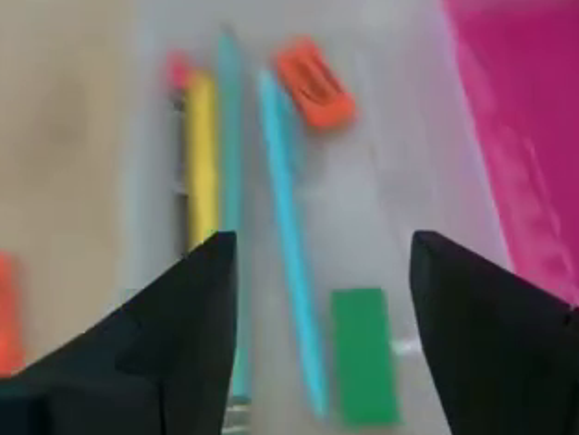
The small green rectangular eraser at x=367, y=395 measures 2 cm across.
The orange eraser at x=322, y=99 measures 2 cm across.
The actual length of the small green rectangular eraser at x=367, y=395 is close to 5 cm.
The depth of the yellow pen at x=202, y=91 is 27 cm.
